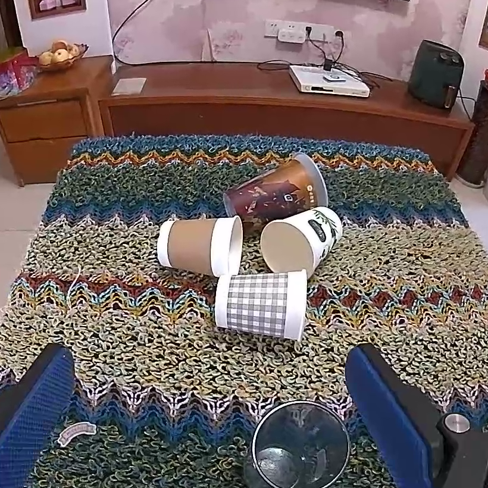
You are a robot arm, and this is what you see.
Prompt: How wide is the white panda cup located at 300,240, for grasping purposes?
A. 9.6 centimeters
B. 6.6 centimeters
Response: B.

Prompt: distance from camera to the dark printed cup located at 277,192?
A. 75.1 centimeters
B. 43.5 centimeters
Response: B.

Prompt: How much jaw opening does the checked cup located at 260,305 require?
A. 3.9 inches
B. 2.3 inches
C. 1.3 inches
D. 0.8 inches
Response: B.

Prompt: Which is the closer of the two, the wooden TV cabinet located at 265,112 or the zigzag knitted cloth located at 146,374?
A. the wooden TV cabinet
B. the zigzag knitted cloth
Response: B.

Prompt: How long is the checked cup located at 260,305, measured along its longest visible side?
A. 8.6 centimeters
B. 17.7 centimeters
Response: A.

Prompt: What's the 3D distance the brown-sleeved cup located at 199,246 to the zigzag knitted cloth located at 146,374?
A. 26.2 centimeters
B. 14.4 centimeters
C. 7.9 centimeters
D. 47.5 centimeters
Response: B.

